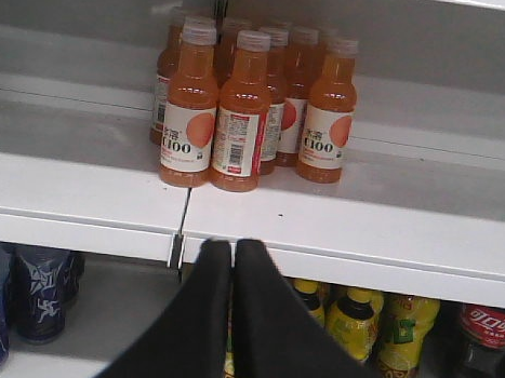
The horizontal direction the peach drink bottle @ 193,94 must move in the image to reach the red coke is right.
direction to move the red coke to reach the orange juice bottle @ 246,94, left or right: left
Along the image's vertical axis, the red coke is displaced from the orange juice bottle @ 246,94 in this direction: down.
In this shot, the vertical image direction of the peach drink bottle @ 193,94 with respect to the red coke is up.
